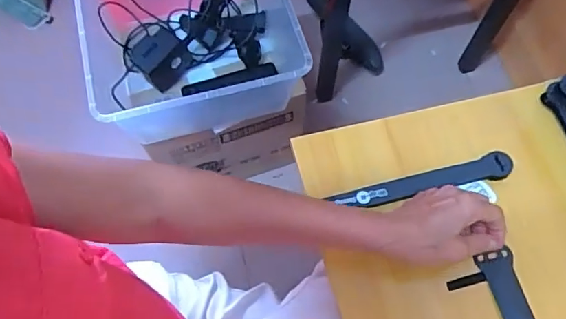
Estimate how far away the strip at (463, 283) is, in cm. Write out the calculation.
Opposite edges: (446, 287), (485, 276)
Actual span: about 3.8 cm
Span in pixels = sqrt((485 - 446)^2 + (287 - 276)^2) = 41 px
Focal length: about 490 px
Distance from the camera = focal length * actual span / span in pixels = 490 * 3.8 / 41 = 45.4 cm
